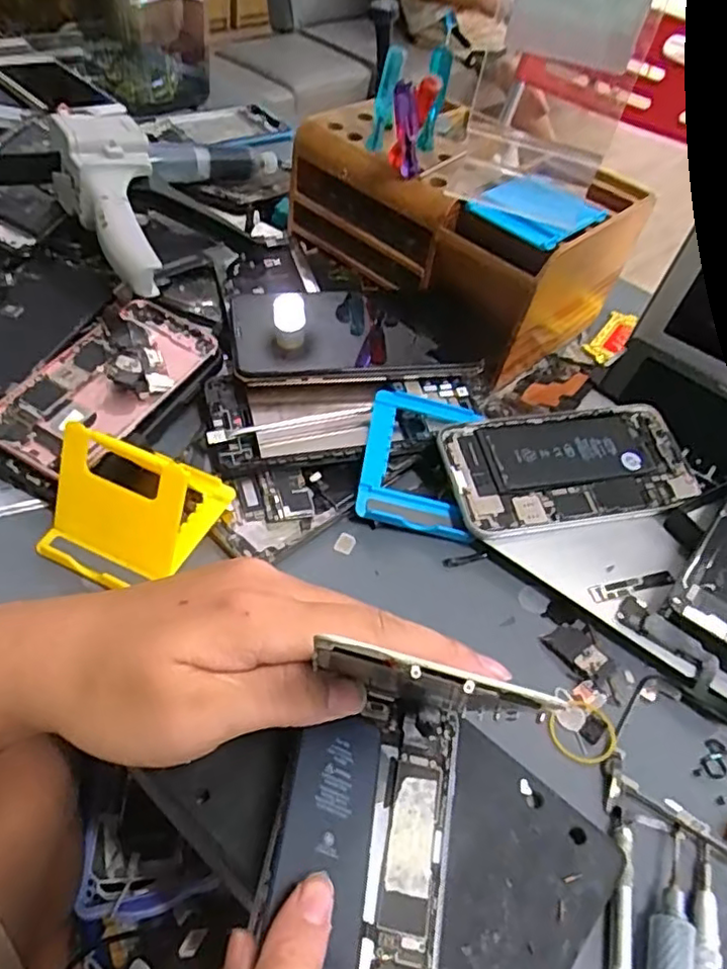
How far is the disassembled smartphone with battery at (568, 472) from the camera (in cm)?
37.8
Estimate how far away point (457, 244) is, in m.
0.409
